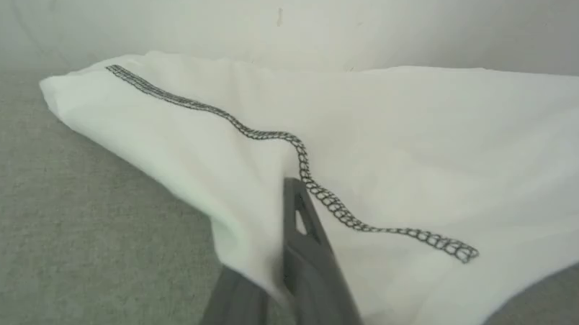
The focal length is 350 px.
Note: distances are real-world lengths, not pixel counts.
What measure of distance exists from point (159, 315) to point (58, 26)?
1.164 ft

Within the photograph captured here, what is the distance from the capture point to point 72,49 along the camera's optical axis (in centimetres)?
37.8

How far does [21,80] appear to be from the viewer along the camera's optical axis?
233 mm

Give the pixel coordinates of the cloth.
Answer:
(482, 148)

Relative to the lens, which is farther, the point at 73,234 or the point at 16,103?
the point at 16,103

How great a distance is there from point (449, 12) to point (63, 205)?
489mm

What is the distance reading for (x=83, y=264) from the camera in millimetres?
141

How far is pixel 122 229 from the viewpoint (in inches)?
6.15

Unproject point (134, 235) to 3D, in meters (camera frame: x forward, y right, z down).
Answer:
(0.156, -0.068, 0.032)

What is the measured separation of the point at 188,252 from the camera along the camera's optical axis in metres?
0.154

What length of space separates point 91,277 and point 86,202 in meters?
0.041

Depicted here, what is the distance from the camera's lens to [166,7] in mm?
372

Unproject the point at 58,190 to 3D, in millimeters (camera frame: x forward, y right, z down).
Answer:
(165, -109, 13)

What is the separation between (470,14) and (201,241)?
48.7 centimetres

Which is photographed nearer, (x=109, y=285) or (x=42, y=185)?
(x=109, y=285)

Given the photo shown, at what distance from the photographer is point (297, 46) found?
44.3 centimetres

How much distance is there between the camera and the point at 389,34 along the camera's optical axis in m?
0.463

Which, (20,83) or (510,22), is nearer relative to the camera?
(20,83)
